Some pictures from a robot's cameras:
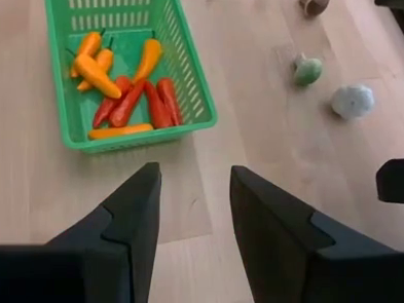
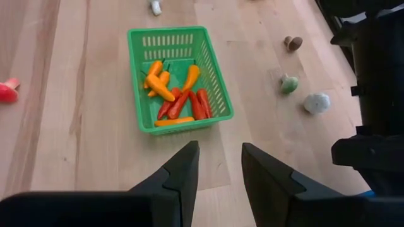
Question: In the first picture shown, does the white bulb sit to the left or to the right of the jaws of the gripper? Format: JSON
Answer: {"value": "right"}

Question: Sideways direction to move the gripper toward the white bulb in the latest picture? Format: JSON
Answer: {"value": "right"}

